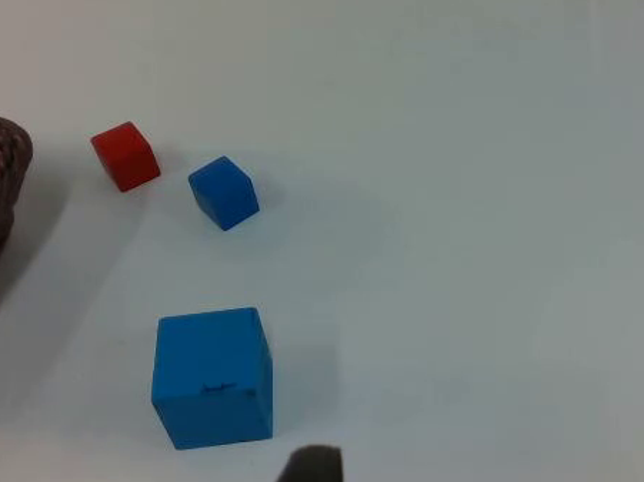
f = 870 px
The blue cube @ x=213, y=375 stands 48mm high.
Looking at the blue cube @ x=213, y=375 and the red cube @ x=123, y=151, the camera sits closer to the blue cube.
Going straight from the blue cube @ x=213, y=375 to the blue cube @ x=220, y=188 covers 152mm.
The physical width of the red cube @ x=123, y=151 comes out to 31mm.
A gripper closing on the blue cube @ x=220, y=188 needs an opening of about 37mm.
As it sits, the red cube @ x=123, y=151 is 29mm tall.
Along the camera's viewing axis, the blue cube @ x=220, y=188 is 526mm out.
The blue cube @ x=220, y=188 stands 29mm high.
